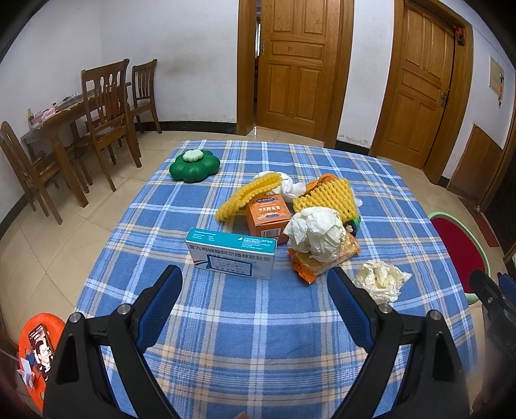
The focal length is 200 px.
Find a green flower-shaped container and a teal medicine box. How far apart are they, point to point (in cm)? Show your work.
Green flower-shaped container: pixel (195, 166), depth ≈ 32.9 cm
Teal medicine box: pixel (231, 253), depth ≈ 18.5 cm
Offset across the image ≈ 14.6 cm
Depth offset = 32.9 - 18.5 = 14.4 cm
Total distance = √(offset across the image² + depth offset²) = √(14.6² + 14.4²) = 20.5 cm
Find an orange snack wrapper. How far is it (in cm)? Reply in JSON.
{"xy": [322, 261], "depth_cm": 19.0}
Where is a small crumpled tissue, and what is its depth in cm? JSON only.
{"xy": [382, 277], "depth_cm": 17.0}
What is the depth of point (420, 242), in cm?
24.3
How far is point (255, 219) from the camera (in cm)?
21.5
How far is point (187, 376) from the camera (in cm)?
12.7
